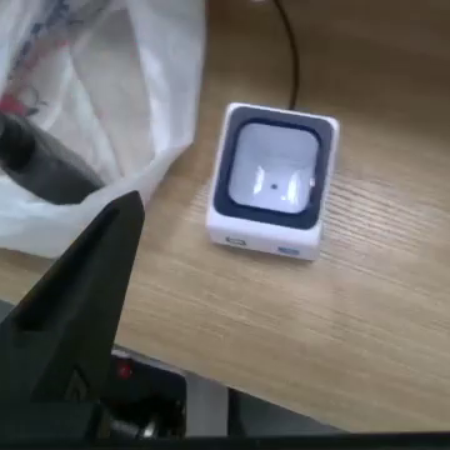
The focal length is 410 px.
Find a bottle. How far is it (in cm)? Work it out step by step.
Pixel: (20, 155)
Opposite edges: (5, 170), (37, 128)
Size in pixels = sqrt((37 - 5)^2 + (170 - 128)^2) = 53 px
Physical size: about 3.7 cm
Distance from the camera = focal length * physical size / size in pixels = 410 * 3.7 / 53 = 28.6 cm
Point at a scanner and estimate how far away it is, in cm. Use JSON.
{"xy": [273, 181], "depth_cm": 31.8}
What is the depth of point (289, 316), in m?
0.35
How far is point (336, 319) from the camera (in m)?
0.35
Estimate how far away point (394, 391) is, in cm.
34.0
